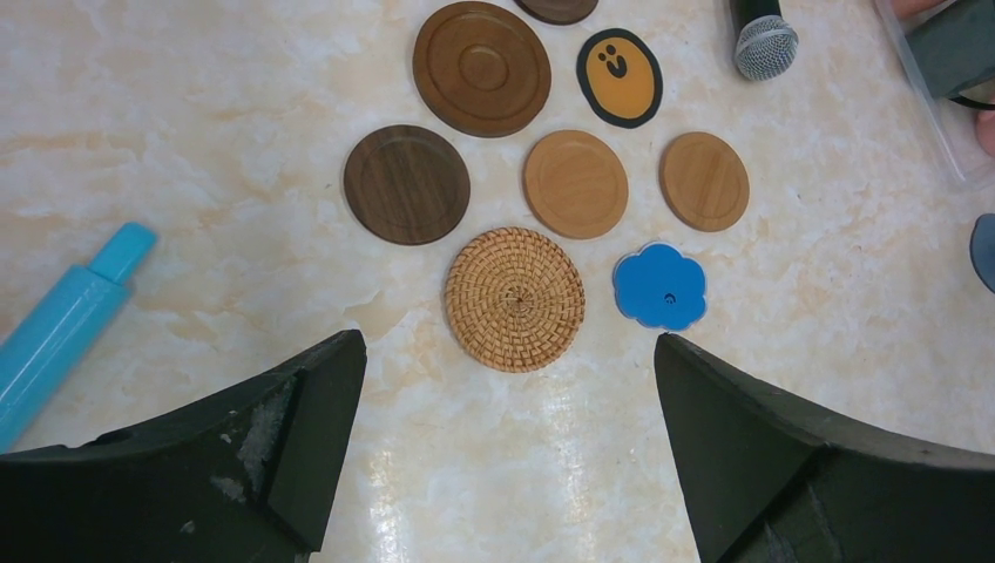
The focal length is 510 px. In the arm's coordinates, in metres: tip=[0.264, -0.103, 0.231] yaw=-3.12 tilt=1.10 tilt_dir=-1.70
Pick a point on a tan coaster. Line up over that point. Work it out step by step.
Tan coaster: pixel (513, 284)
Where the gripper would land: (417, 371)
Gap right in the picture ≈ 0.066 m
Gap up in the picture ≈ 0.065 m
Picture right, in the arm's axes = (cos(yaw), sin(yaw)) = (cos(-3.12), sin(-3.12)) = (-1.000, -0.022)
Picture up, in the arm's axes = (-sin(yaw), cos(yaw)) = (0.022, -1.000)
Move = gap right * picture right + gap up * picture up = 0.066 * (-1.000, -0.022) + 0.065 * (0.022, -1.000) = (-0.065, -0.066) m
Goal = tip + move = (0.264, -0.103) + (-0.065, -0.066) = (0.199, -0.169) m
Length of the move = sqrt((-0.065)^2 + (-0.066)^2) = 0.093 m
Lined up to begin with (within 0.02 m)? 0.093 >= 0.02, so no
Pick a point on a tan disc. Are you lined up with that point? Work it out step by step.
Tan disc: pixel (575, 173)
Where the gripper would land: (417, 371)
Gap right in the picture ≈ 0.117 m
Gap up in the picture ≈ 0.158 m
Picture right, in the arm's axes = (cos(yaw), sin(yaw)) = (cos(-3.12), sin(-3.12)) = (-1.000, -0.022)
Picture up, in the arm's axes = (-sin(yaw), cos(yaw)) = (0.022, -1.000)
Move = gap right * picture right + gap up * picture up = 0.117 * (-1.000, -0.022) + 0.158 * (0.022, -1.000) = (-0.114, -0.161) m
Goal = tip + move = (0.264, -0.103) + (-0.114, -0.161) = (0.150, -0.264) m
Length of the move = sqrt((-0.114)^2 + (-0.161)^2) = 0.197 m
Lined up (within 0.02 m)? 0.197 >= 0.02, so no
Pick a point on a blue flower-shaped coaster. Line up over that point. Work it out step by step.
Blue flower-shaped coaster: pixel (657, 276)
Where the gripper would land: (417, 371)
Gap right in the picture ≈ 0.192 m
Gap up in the picture ≈ 0.080 m
Picture right, in the arm's axes = (cos(yaw), sin(yaw)) = (cos(-3.12), sin(-3.12)) = (-1.000, -0.022)
Picture up, in the arm's axes = (-sin(yaw), cos(yaw)) = (0.022, -1.000)
Move = gap right * picture right + gap up * picture up = 0.192 * (-1.000, -0.022) + 0.080 * (0.022, -1.000) = (-0.190, -0.084) m
Goal = tip + move = (0.264, -0.103) + (-0.190, -0.084) = (0.074, -0.187) m
Length of the move = sqrt((-0.190)^2 + (-0.084)^2) = 0.208 m
Lined up to begin with (within 0.02 m)? 0.208 >= 0.02, so no
